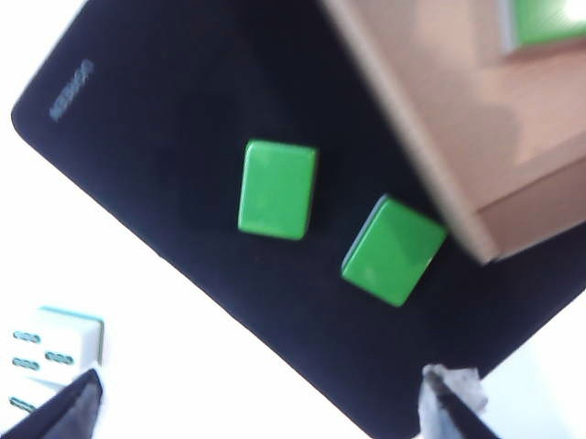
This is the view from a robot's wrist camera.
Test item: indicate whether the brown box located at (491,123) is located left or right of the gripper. Right, I think.
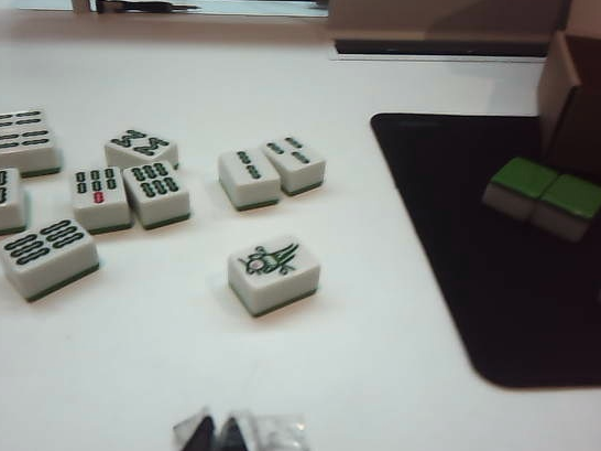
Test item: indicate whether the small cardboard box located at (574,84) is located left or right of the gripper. Right, I think.
